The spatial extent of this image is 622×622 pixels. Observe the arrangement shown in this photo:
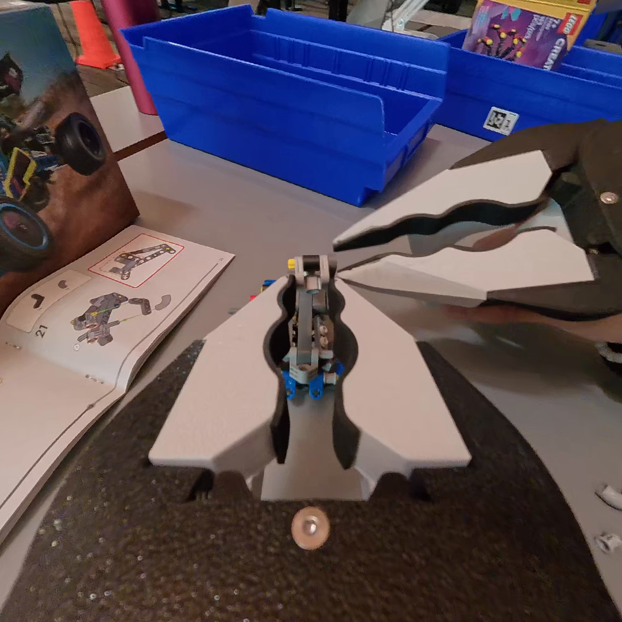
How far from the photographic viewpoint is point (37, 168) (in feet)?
0.652

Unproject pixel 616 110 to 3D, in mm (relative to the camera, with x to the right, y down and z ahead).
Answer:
(393, -258, 400)

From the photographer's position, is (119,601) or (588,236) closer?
(119,601)

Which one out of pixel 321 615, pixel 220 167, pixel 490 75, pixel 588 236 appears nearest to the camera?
pixel 321 615

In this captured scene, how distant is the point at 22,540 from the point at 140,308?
0.432 ft

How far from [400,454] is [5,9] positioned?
0.919 ft

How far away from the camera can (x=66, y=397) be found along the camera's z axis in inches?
7.07

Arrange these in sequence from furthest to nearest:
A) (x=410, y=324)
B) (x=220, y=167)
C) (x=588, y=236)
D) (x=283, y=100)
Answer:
(x=220, y=167)
(x=283, y=100)
(x=410, y=324)
(x=588, y=236)

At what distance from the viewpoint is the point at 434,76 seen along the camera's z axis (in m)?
0.373

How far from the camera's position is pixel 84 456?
0.064 meters

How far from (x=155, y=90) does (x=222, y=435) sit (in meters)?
0.414

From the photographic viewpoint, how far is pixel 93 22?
231.6cm

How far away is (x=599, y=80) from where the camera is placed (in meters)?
0.516

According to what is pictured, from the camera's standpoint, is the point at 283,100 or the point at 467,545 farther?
the point at 283,100

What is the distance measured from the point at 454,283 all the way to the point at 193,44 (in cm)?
44.2

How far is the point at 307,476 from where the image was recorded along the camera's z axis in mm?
166

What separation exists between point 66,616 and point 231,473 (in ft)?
0.089

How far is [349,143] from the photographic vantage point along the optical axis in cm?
27.5

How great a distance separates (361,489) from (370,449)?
115 millimetres

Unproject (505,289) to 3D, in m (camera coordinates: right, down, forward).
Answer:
(0.079, -0.009, 0.126)

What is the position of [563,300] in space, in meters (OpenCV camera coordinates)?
(0.100, -0.004, 0.122)

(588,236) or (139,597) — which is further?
(588,236)

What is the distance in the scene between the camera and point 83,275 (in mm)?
233
